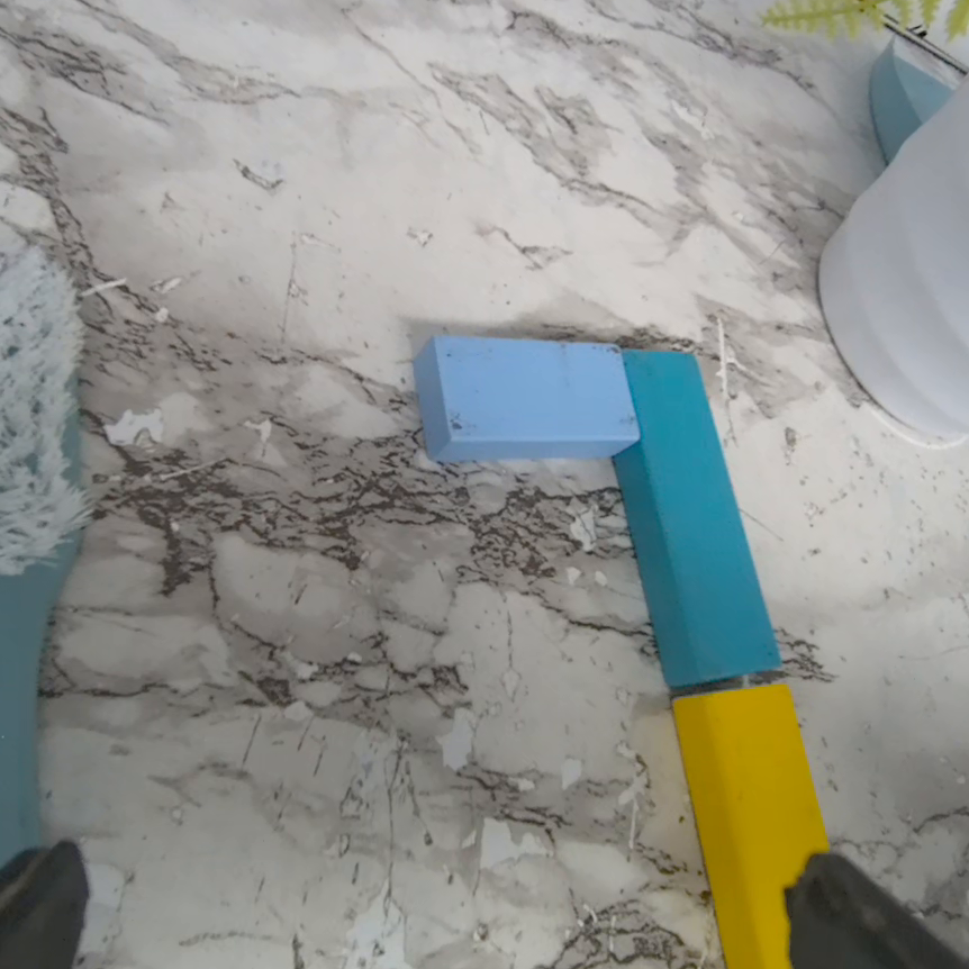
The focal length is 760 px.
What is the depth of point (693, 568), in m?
0.206
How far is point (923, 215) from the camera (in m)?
0.243
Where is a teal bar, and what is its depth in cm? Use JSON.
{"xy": [695, 568], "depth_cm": 20.6}
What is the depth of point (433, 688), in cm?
18.3
